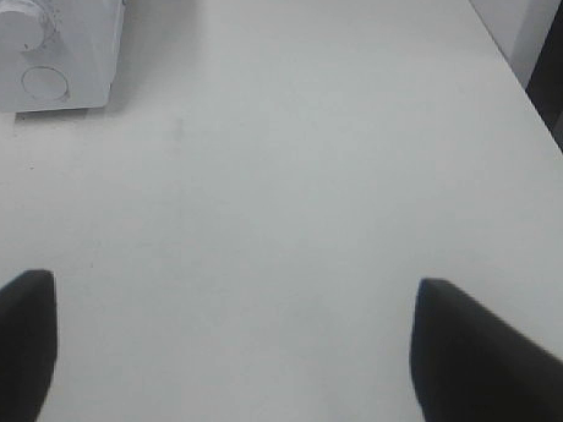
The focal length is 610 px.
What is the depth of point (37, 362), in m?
0.111
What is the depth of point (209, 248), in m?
0.432
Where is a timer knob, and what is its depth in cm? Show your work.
Pixel: (21, 23)
Opposite edges: (8, 47), (34, 1)
Apparent size = √((34 − 8)² + (47 − 1)²) = 53 px
Real size ≈ 3.9 cm
Depth = focal length × real size / apparent size = 610 × 3.9 / 53 = 44.9 cm
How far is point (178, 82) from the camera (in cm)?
56.1
